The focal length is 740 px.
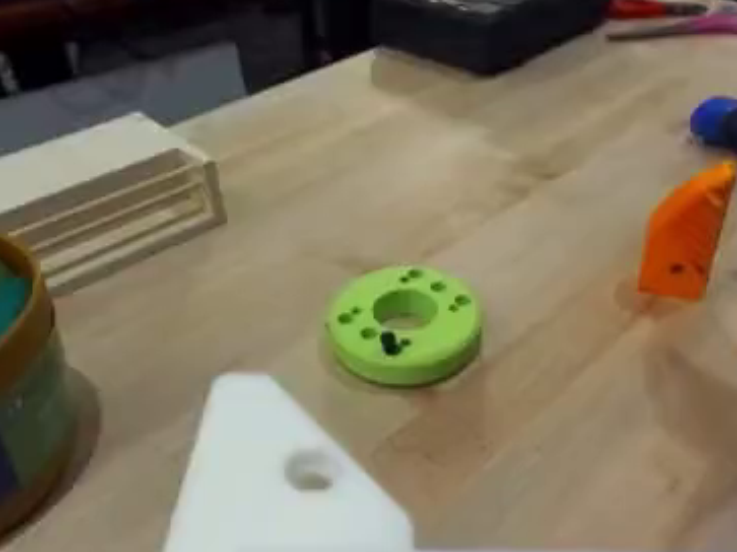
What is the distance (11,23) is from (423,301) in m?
1.200

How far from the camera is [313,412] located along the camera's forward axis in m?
0.391

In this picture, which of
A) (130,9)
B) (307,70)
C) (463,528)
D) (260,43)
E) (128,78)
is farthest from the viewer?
(260,43)

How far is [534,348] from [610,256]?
0.356 ft

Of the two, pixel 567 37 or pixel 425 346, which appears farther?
pixel 567 37

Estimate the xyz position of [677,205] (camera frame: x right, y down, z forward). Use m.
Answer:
(0.178, -0.040, 0.418)

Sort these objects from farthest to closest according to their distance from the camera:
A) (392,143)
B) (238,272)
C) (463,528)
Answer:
(392,143) → (238,272) → (463,528)

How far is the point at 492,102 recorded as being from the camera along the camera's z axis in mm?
694

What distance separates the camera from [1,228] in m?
0.476

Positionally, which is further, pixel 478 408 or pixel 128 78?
pixel 128 78

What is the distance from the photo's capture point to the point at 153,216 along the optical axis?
53.1cm

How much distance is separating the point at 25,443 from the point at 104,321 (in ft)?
0.485

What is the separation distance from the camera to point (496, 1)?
0.746 metres

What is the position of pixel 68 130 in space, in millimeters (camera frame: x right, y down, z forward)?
(-595, -287, 1511)

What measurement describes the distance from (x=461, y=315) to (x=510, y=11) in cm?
42.8

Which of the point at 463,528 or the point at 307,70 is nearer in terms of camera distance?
the point at 463,528

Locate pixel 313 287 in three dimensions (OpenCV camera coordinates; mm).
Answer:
(-35, 7, 480)

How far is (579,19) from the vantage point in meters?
0.812

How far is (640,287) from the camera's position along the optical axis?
1.499 feet

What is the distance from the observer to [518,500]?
340 millimetres

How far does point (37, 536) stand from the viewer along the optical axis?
13.48 inches

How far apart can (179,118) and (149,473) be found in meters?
1.372

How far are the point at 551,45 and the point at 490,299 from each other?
0.440 m
